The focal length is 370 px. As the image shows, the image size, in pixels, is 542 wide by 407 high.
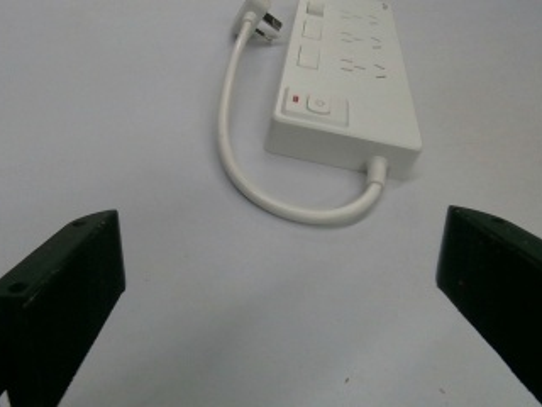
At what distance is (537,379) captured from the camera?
2.92 inches

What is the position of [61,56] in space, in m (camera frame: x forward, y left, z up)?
(0.253, 0.151, 0.106)

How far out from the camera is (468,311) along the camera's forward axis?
91 millimetres

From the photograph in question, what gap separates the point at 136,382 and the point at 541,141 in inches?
12.02

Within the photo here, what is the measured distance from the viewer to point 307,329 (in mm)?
153

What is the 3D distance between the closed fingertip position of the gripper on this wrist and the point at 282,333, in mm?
58

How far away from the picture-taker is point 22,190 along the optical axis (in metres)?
0.174

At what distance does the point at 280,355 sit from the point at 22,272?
0.105m

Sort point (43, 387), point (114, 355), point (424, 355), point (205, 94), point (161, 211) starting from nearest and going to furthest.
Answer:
point (43, 387) < point (114, 355) < point (424, 355) < point (161, 211) < point (205, 94)

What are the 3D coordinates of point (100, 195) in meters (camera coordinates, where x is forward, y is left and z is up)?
(0.180, 0.086, 0.004)

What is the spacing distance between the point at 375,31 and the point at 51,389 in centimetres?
31.9

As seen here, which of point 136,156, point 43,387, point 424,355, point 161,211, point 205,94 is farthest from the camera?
point 205,94

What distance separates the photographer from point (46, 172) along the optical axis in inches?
7.23

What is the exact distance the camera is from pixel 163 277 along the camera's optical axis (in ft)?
0.515

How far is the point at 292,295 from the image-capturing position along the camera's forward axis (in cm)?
16.2

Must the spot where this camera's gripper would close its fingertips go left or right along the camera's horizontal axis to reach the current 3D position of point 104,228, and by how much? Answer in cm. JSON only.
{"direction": "left", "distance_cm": 4.0}

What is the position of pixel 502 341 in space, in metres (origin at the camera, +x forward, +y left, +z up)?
(0.082, -0.049, -0.029)

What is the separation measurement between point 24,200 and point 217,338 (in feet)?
0.381

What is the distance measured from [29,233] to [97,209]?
3.1 centimetres

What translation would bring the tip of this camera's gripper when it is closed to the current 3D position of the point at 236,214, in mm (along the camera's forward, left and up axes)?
(72, 19, 2)

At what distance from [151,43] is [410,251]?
24.3 centimetres

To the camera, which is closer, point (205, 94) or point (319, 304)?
point (319, 304)

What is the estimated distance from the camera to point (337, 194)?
208mm

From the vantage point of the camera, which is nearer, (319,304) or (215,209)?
(319,304)

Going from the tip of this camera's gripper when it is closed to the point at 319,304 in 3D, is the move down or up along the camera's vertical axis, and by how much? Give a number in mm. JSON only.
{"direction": "down", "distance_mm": 36}

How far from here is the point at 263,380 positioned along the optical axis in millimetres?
137

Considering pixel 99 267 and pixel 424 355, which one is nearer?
pixel 99 267
